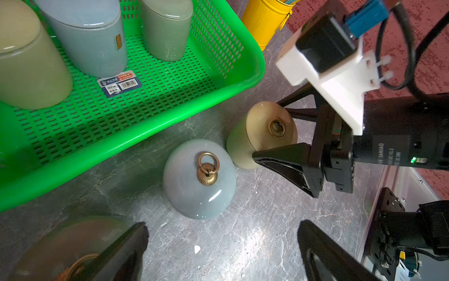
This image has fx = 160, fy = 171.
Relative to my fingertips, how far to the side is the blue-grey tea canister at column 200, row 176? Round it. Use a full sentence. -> The off-center distance of the blue-grey tea canister at column 200, row 176 from the gripper centerline is 2 cm left.
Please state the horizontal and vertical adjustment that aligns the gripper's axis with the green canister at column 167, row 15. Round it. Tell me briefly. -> Move 8 cm left and 14 cm up.
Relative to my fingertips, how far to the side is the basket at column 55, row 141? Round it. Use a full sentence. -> The off-center distance of the basket at column 55, row 141 from the gripper centerline is 21 cm left.
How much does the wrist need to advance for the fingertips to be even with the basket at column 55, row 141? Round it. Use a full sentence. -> The remaining forward travel before the fingers are even with the basket at column 55, row 141 is 11 cm.
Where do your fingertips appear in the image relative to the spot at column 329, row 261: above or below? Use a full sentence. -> In the image, the fingertips are above the spot at column 329, row 261.
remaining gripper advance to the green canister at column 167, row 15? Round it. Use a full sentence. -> The approach-axis offset between the TCP and the green canister at column 167, row 15 is 22 cm.
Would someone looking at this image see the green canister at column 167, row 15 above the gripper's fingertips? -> Yes.
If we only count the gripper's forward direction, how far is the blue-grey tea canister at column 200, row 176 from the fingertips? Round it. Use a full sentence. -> Projected onto the approach axis, the distance from the fingertips to the blue-grey tea canister at column 200, row 176 comes to 6 cm.
